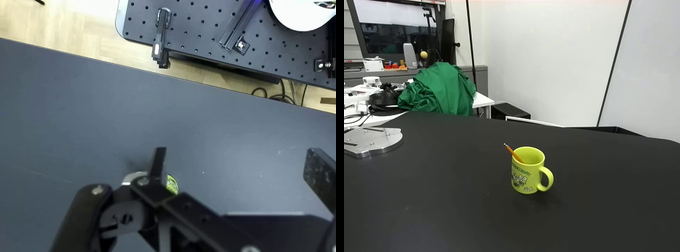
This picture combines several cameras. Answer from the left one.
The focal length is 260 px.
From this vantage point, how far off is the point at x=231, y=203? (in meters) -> 0.64 m
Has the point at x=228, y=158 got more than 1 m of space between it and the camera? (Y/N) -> N
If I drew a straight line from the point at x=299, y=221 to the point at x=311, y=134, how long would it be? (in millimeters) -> 596 mm
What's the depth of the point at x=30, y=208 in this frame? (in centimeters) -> 67 cm
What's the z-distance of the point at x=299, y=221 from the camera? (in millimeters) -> 89 mm
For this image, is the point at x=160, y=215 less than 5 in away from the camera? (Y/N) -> Y
